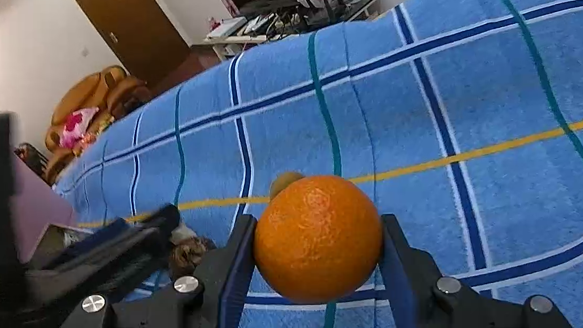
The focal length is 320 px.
Right or left: which way would the blue checked cloth located at (435, 79) need to move to be horizontally centred in the frame?
a) right
b) left
b)
With the camera as the reference point, is the orange located at (317, 233) farther or closer than the blue checked cloth located at (435, 79)?
a) farther
b) closer
b)
Looking at the picture, would you say the orange located at (317, 233) is left or right of the blue checked cloth located at (435, 79)?
a) right
b) left
b)
Compared with 2 cm, is the orange located at (317, 233) narrower?
a) Yes
b) No
b)
